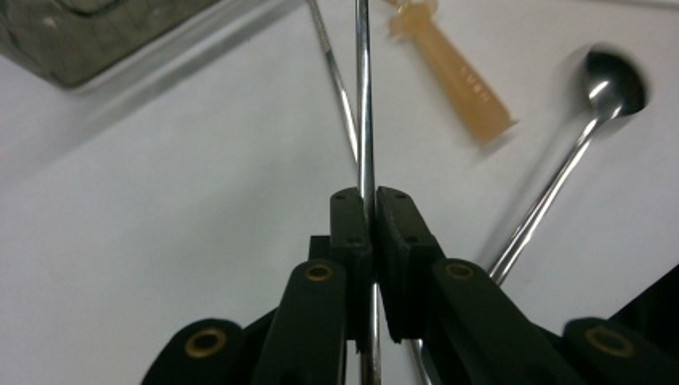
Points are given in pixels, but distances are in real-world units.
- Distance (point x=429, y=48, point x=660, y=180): 0.13 m.
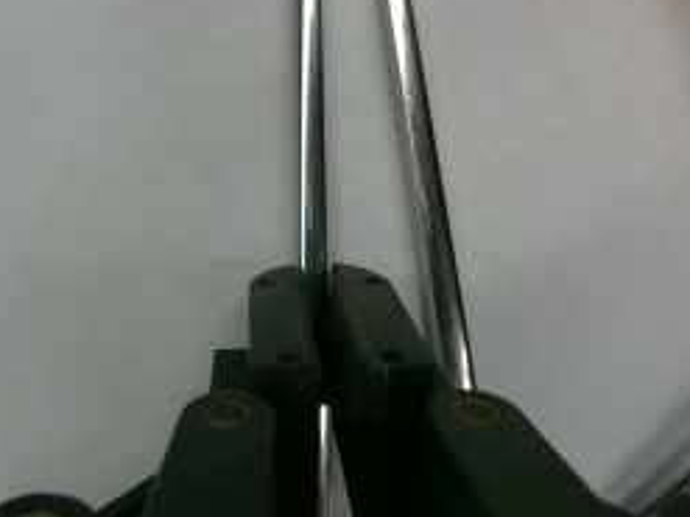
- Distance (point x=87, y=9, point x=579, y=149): 0.09 m.
